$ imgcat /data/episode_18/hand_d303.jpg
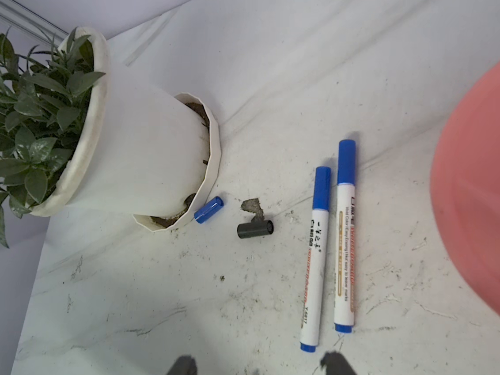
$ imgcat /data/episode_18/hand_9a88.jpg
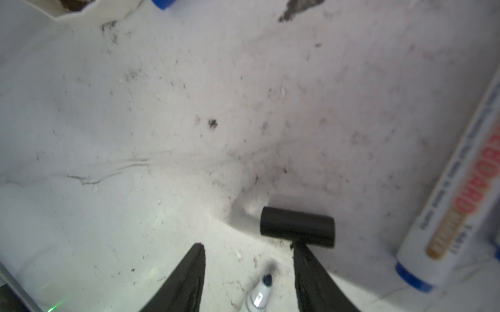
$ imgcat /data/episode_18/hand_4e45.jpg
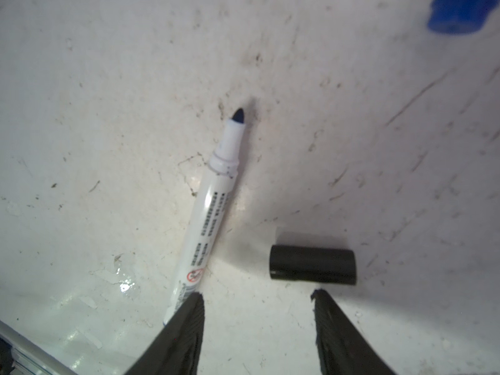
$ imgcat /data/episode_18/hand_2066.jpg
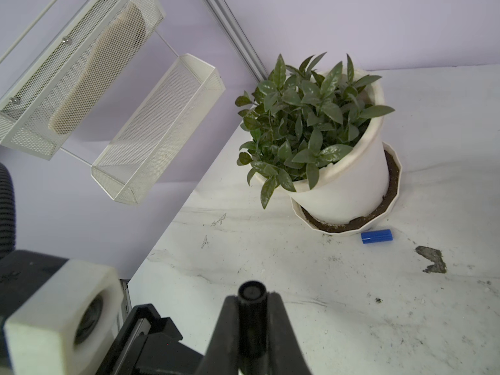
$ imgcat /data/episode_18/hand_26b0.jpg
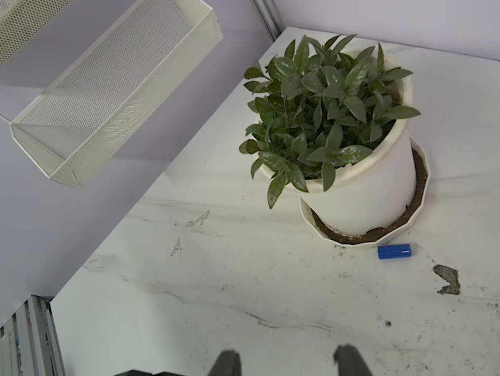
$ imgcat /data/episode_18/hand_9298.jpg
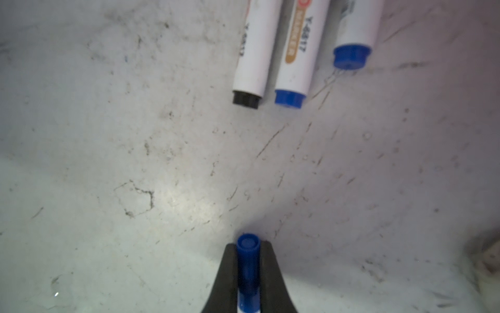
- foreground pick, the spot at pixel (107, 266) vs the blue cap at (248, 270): the blue cap at (248, 270)
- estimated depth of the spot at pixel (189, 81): 9 cm
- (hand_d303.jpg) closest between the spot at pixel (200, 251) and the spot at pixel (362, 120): the spot at pixel (362, 120)
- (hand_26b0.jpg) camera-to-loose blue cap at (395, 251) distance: 34 cm
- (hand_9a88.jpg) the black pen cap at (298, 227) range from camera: 8 cm
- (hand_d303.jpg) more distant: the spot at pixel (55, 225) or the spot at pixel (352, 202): the spot at pixel (55, 225)
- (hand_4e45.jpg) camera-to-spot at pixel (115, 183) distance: 12 cm
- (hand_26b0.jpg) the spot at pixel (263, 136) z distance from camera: 30 cm
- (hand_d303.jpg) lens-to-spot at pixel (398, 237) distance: 21 cm
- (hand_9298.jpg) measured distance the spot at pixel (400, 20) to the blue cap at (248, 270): 12 cm
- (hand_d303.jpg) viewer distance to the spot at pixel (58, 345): 48 cm
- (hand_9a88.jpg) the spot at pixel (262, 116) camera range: 9 cm
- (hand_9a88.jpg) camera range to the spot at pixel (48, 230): 21 cm
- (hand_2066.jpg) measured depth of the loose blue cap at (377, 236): 28 cm
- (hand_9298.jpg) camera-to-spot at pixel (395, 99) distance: 8 cm
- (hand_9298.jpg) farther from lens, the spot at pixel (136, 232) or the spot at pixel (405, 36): the spot at pixel (136, 232)
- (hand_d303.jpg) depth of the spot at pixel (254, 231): 28 cm
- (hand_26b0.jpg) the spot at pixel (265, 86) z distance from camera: 32 cm
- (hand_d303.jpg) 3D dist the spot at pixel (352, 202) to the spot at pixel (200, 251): 18 cm
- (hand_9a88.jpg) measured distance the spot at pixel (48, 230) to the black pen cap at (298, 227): 29 cm
